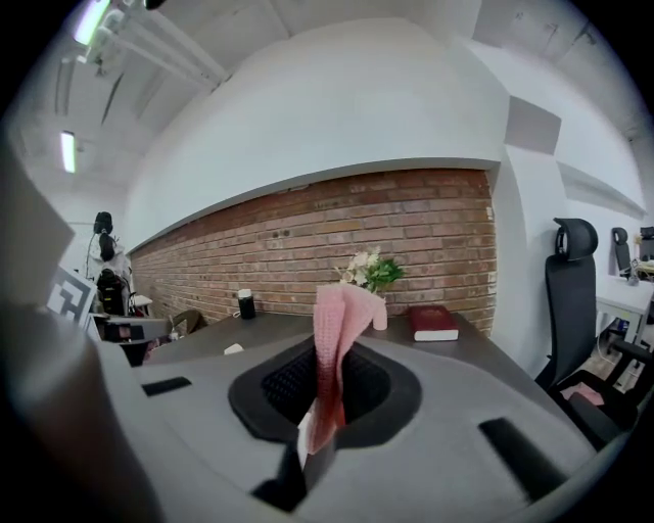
### What distance separates the surface at (209, 218) from the camera?
1. 1.87m
2. 0.26m
3. 0.97m
4. 0.50m
3

### Report the depth value at the surface at (372, 127).
1. 0.52m
2. 0.37m
3. 0.26m
1

### How much distance separates the camera from the surface at (311, 276)?
1. 0.37m
2. 0.77m
3. 0.18m
2

